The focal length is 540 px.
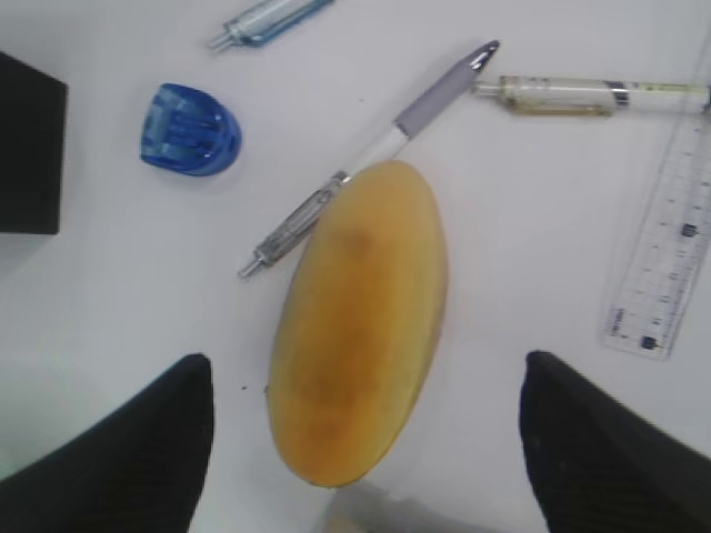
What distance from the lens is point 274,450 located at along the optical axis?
9.80 inches

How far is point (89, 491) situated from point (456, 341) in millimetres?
188

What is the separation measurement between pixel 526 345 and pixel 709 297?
0.08 meters

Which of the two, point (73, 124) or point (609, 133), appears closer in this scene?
point (609, 133)

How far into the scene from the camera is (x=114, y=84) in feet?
0.84

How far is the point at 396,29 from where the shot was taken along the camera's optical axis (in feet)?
0.80

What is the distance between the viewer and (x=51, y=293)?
259mm

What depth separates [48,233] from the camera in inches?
9.96

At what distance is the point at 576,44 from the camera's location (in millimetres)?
235

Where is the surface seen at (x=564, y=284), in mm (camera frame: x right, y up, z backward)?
(90, -16, -236)

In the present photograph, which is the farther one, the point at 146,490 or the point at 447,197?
the point at 447,197

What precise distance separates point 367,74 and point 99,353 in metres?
0.18

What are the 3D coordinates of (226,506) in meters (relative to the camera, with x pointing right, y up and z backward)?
(-0.059, -0.118, -0.251)

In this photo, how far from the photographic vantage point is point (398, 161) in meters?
0.24

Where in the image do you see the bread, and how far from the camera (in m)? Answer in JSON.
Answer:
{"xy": [356, 322], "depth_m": 0.182}

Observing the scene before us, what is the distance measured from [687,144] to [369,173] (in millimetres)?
138

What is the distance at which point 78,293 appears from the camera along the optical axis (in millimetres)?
258

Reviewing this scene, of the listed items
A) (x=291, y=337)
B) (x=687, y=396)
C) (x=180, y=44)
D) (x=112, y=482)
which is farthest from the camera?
(x=180, y=44)

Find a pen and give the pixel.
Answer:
[372,156]
